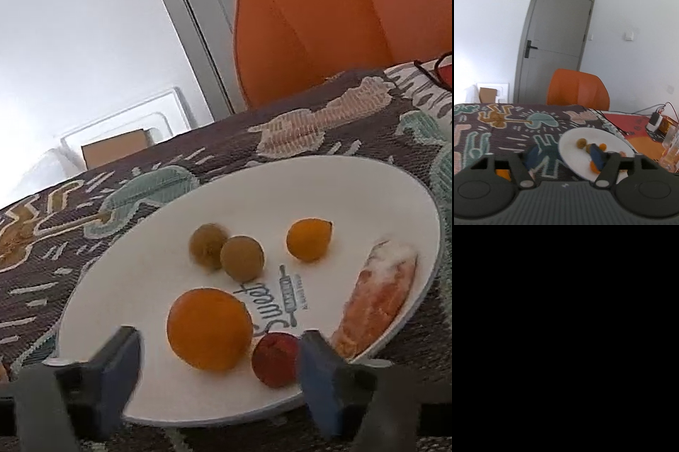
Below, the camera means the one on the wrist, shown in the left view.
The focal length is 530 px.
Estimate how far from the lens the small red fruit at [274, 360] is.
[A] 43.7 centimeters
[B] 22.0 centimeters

B

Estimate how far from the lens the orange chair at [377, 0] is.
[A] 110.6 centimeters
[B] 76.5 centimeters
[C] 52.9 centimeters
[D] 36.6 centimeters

B

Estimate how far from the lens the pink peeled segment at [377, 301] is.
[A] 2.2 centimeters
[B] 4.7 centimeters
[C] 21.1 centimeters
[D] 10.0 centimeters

C

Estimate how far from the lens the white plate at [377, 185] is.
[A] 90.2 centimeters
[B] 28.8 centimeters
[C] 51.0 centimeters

B

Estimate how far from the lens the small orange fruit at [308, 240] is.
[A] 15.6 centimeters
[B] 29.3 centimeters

B

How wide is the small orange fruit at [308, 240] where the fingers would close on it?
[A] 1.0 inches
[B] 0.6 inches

A

